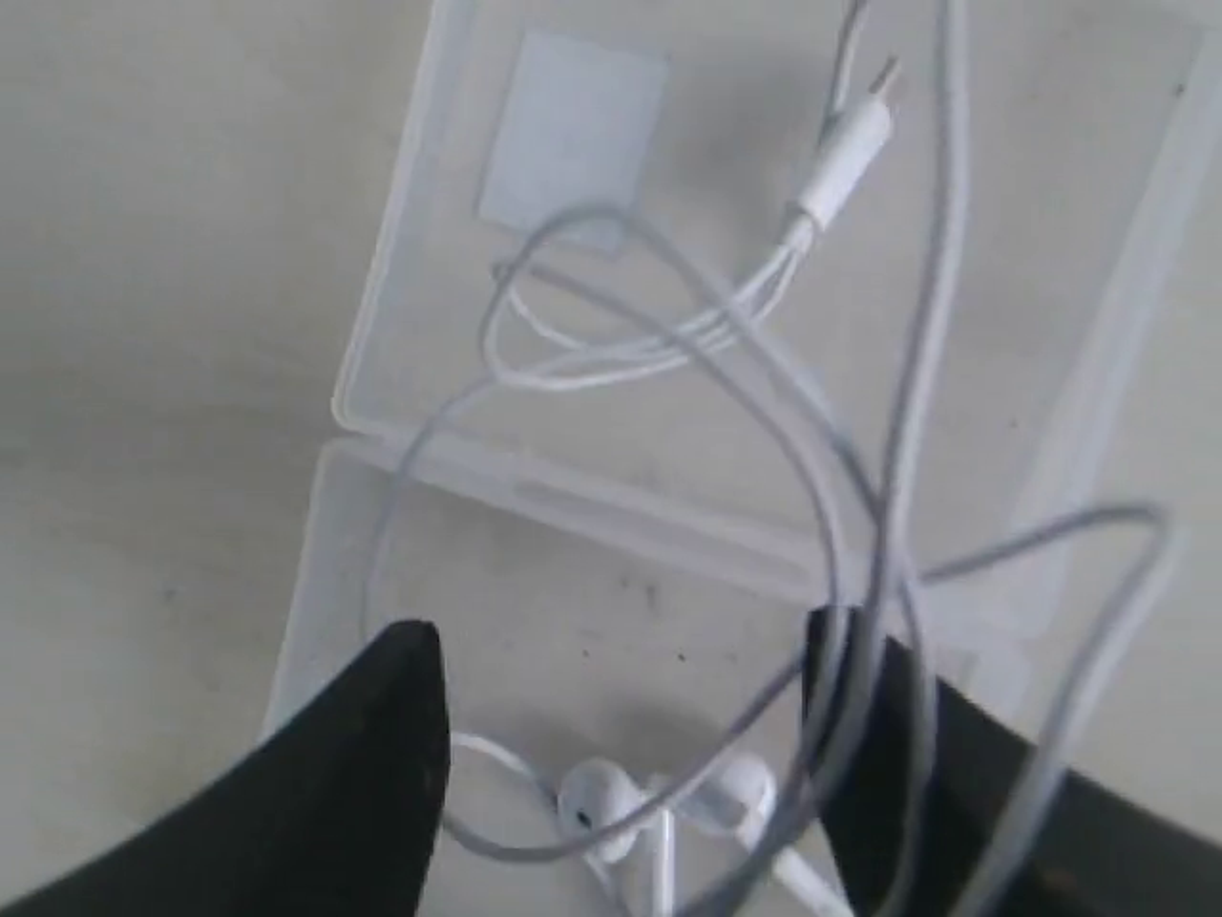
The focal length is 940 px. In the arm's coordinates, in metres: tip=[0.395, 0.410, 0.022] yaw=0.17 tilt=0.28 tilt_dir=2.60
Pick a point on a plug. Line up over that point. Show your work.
Plug: pixel (841, 169)
Spot straight below the gripper: (663, 585)
Error right in the picture ≈ 0.025 m
Error up in the picture ≈ 0.068 m
Picture right, in the arm's axes = (cos(yaw), sin(yaw)) = (cos(0.17), sin(0.17)) = (0.986, 0.169)
Picture up, in the arm's axes = (-sin(yaw), cos(yaw)) = (-0.169, 0.986)
Move = error right × picture right + error up × picture up = 0.025 × (0.986, 0.169) + 0.068 × (-0.169, 0.986) = (0.013, 0.071) m
Target = tip + move = (0.395, 0.410) + (0.013, 0.071) = (0.408, 0.481) m
Length of the move = √(0.013² + 0.071²) = 0.072 m
Lined up to begin with (within 0.02 m)? 0.072 ≥ 0.02, so no
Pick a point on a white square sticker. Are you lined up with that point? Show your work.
White square sticker: pixel (569, 128)
Spot straight below the gripper: (663, 585)
Error right in the picture ≈ -0.019 m
Error up in the picture ≈ 0.074 m
Picture right, in the arm's axes = (cos(yaw), sin(yaw)) = (cos(0.17), sin(0.17)) = (0.986, 0.169)
Picture up, in the arm's axes = (-sin(yaw), cos(yaw)) = (-0.169, 0.986)
Move = error right × picture right + error up × picture up = -0.019 × (0.986, 0.169) + 0.074 × (-0.169, 0.986) = (-0.031, 0.070) m
Target = tip + move = (0.395, 0.410) + (-0.031, 0.070) = (0.364, 0.480) m
Length of the move = √((-0.031)² + 0.070²) = 0.077 m
Lined up (within 0.02 m)? 0.077 ≥ 0.02, so no
